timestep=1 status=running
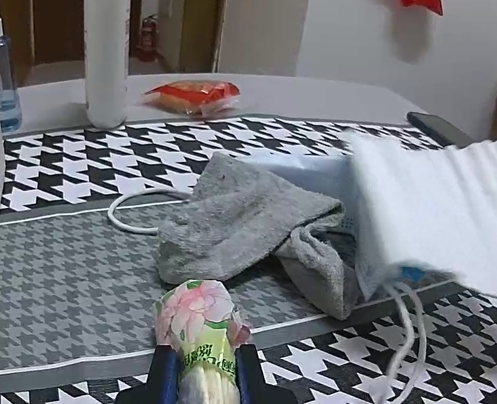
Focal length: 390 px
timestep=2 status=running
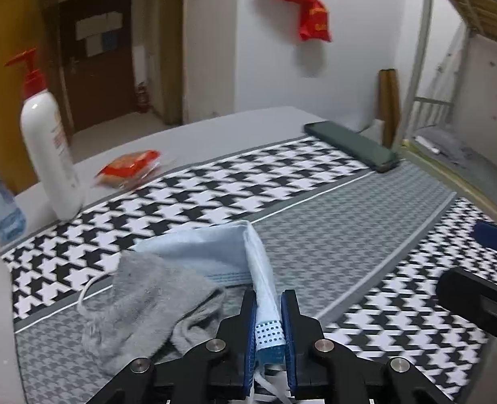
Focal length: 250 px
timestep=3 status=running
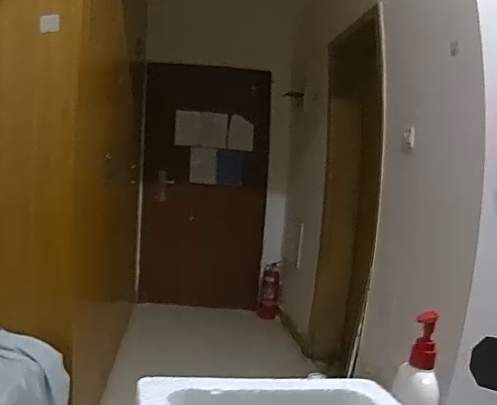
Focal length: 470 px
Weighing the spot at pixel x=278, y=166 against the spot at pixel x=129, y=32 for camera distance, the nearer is the spot at pixel x=129, y=32.
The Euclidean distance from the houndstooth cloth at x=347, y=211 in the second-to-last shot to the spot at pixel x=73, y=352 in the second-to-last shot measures 28 cm.
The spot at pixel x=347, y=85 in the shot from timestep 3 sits 288 cm from the camera.
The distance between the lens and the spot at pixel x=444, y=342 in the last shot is 150 cm.
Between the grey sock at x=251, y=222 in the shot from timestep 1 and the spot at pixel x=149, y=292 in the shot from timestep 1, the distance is 6 cm.
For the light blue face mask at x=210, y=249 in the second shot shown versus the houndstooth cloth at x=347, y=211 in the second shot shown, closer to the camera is the light blue face mask.
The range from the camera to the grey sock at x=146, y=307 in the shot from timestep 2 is 13 cm.
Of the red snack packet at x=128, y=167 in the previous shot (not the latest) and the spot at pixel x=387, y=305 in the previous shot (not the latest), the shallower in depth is the spot at pixel x=387, y=305 in the previous shot (not the latest).
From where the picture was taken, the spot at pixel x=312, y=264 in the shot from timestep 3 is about 310 cm away.
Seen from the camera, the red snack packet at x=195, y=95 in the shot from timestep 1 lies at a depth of 35 cm.
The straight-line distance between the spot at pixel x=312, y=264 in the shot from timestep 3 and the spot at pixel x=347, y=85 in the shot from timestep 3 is 118 cm.
